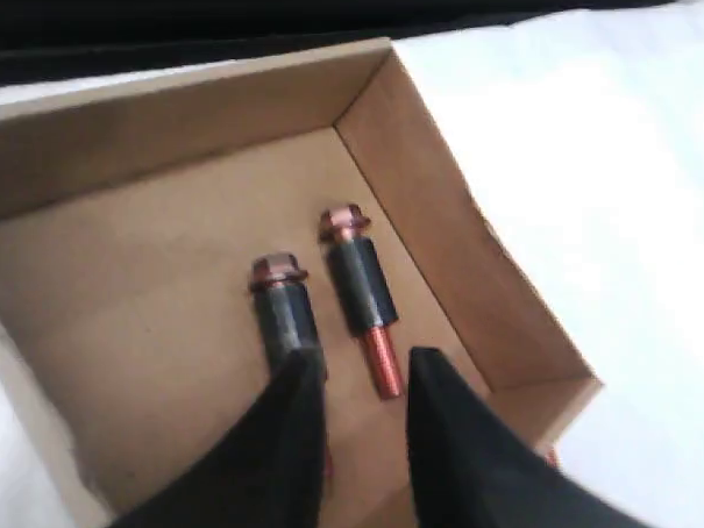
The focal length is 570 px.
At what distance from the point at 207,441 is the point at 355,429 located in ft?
0.172

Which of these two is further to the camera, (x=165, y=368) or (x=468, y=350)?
(x=468, y=350)

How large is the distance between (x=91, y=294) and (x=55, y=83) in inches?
3.11

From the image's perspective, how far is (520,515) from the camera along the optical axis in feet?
0.209

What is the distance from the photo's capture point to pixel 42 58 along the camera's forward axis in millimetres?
202

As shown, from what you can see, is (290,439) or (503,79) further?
(503,79)

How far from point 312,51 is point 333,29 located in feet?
0.382

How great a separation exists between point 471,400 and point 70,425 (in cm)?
12.4

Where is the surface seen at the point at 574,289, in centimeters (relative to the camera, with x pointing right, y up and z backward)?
(11.5, -1.3, -29.8)

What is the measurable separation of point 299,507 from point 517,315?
0.140 meters

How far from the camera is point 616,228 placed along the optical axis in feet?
1.104

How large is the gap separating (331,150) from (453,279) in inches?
3.02

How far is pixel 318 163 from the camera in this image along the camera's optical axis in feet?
0.790

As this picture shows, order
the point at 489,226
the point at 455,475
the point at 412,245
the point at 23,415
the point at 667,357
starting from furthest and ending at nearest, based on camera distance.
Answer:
the point at 667,357 → the point at 412,245 → the point at 489,226 → the point at 23,415 → the point at 455,475

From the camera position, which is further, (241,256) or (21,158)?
(241,256)

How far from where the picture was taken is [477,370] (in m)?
0.235

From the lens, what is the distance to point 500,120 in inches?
12.65

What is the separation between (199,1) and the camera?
0.244 metres

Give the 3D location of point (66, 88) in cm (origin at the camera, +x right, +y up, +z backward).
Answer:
(-10.0, 6.2, -20.3)

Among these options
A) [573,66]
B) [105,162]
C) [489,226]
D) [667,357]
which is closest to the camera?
[105,162]

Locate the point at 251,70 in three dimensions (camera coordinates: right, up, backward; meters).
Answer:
(-0.031, 0.060, -0.177)

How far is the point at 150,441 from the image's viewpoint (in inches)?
6.87

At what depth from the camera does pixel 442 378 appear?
0.101 meters
